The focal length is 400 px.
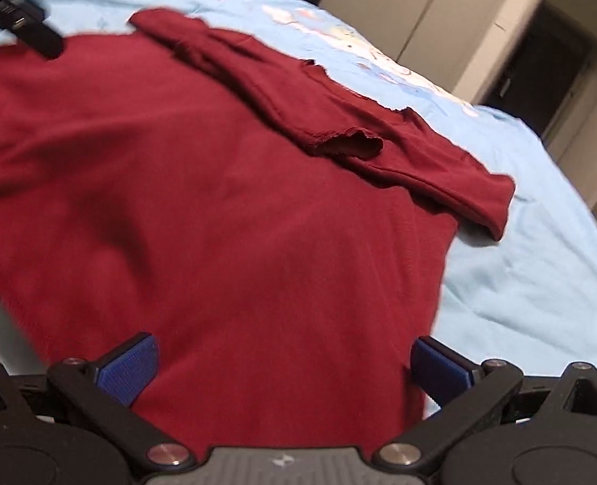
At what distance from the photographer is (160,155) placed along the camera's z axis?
197mm

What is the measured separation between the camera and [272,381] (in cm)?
14.3

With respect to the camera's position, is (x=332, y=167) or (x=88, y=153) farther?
(x=332, y=167)

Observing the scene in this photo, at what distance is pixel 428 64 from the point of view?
8.736 feet

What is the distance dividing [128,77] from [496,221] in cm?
32.3

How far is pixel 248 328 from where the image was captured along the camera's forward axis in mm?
156

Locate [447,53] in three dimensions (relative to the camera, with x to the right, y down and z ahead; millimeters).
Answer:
(1124, -1410, 2570)

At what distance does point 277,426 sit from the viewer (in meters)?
0.131

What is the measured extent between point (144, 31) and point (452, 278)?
1.333 feet

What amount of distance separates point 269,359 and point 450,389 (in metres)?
0.073

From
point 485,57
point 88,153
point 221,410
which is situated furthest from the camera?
point 485,57

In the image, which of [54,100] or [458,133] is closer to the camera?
[54,100]

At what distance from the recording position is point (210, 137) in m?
0.231

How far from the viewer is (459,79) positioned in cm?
260.9

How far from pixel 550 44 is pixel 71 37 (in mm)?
4635

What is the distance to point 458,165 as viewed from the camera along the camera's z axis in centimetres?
38.6

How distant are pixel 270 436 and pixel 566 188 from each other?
86.2cm

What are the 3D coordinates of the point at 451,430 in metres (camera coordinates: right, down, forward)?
(0.029, 0.035, 0.064)

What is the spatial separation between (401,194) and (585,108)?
4.131 meters

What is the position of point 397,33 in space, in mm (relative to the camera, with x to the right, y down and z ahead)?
(768, -1593, 2662)

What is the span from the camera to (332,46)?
3.360ft

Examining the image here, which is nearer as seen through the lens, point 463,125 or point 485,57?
point 463,125

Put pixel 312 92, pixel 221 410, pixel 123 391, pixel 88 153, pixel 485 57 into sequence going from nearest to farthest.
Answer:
pixel 123 391, pixel 221 410, pixel 88 153, pixel 312 92, pixel 485 57
